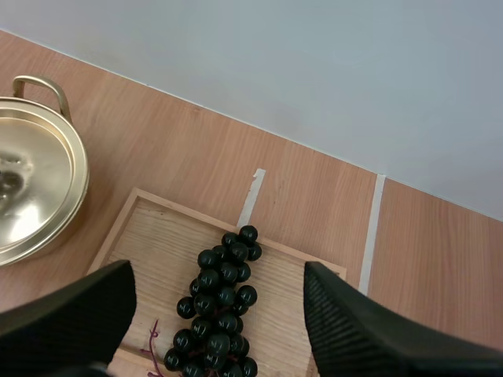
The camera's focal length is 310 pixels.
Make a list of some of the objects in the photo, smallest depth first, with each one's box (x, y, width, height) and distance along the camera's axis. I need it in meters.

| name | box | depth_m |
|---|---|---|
| dark grape bunch | [163, 225, 99, 152] | 0.262 |
| gold metal pot | [0, 75, 89, 191] | 0.286 |
| wooden tray | [88, 188, 258, 189] | 0.342 |

